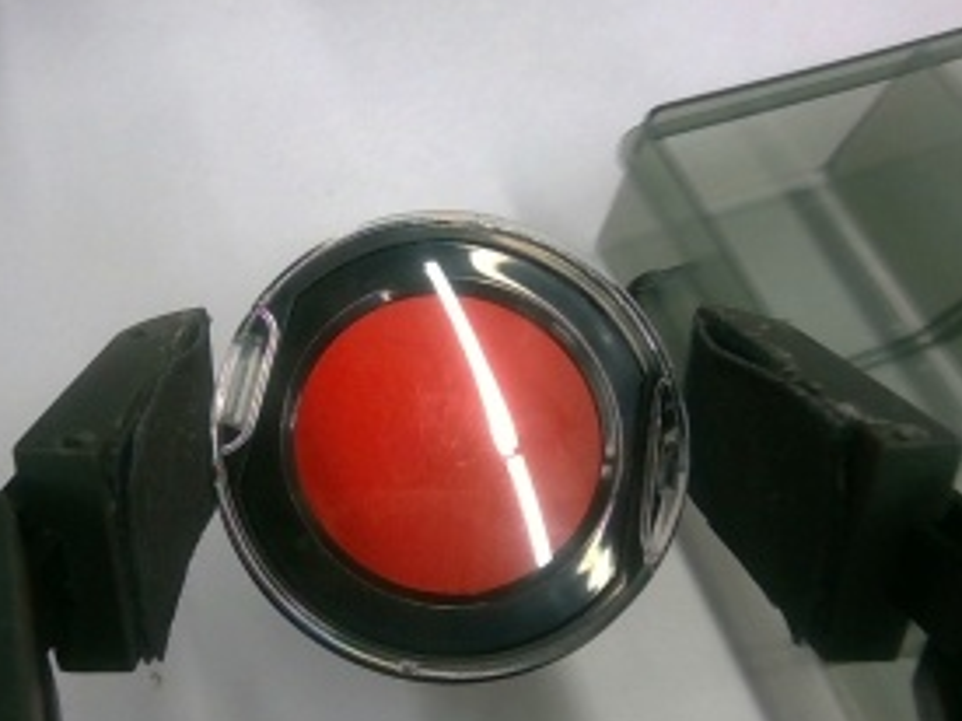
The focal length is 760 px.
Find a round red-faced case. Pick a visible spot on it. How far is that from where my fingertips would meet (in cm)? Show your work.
Where the fingertips would meet: pixel (454, 421), depth ≈ 11.2 cm
Round red-faced case: pixel (453, 432), depth ≈ 8.6 cm
Forward = object depth − fingertip depth = 8.6 − 11.2 = -2.6 cm
Right of the fingertips ≈ -0.2 cm
Down from the fingertips ≈ 0.0 cm
Total distance = √(forward² + right² + down²) = √((-2.6)² + (-0.2)² + 0.0²) = 2.6 cm
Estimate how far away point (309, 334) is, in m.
0.089
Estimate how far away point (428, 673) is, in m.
0.082
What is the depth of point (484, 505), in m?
0.085
